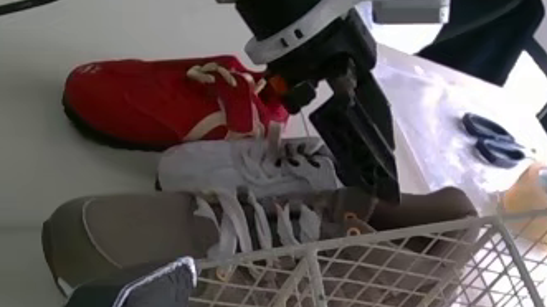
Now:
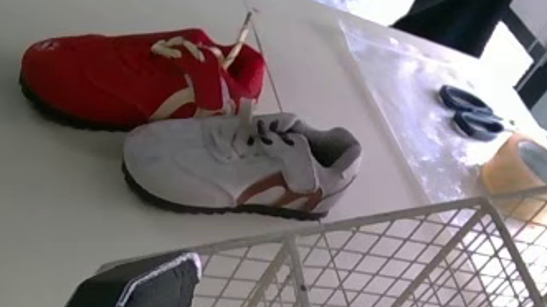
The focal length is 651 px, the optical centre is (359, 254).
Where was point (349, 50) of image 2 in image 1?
[374, 77]
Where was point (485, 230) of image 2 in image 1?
[495, 248]
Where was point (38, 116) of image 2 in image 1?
[79, 136]
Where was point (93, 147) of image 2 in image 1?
[129, 166]
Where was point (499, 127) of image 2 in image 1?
[521, 155]
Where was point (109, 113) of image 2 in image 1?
[146, 133]
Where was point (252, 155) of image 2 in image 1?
[279, 176]
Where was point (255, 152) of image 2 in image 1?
[282, 173]
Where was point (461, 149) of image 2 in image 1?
[483, 175]
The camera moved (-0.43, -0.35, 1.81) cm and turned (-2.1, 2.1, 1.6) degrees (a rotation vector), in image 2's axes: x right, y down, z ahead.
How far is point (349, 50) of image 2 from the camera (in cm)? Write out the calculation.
Same point in image 1: (374, 77)
Lens distortion: small
With the camera's turn undone = (374, 77) rotated by (2.1, -2.1, -1.6) degrees = (345, 51)
Disparity in x = 345 − 349 = -4 px, too small to triangulate
Depth ≈ 71.1 cm
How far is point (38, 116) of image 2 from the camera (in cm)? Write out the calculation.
Same point in image 1: (79, 136)
Lens distortion: small
With the camera's turn undone = (79, 136) rotated by (2.1, -2.1, -1.6) degrees = (44, 117)
Disparity in x = 44 − 38 = 6 px, too small to triangulate
Depth ≈ 42.4 cm
